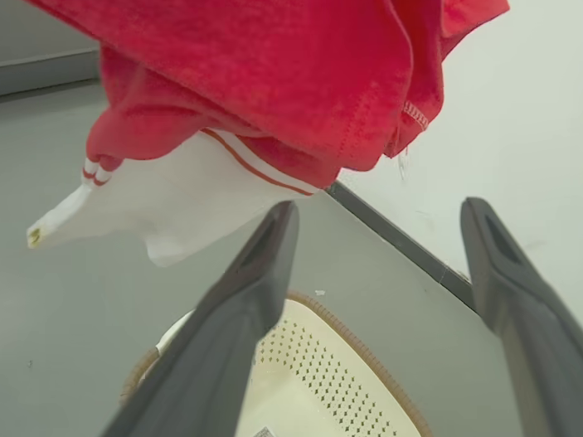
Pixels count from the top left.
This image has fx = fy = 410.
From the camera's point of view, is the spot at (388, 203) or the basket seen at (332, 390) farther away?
The spot at (388, 203) is deeper.

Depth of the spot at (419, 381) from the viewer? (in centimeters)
Roughly 60.7 cm from the viewpoint.

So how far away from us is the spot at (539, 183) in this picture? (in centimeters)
The depth is 49.6 cm.

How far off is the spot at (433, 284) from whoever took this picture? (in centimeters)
Somewhere near 71.2 cm.

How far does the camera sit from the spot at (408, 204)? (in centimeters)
Maybe 70.0 cm.

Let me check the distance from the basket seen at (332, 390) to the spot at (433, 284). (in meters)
Around 0.323 m, point to point.

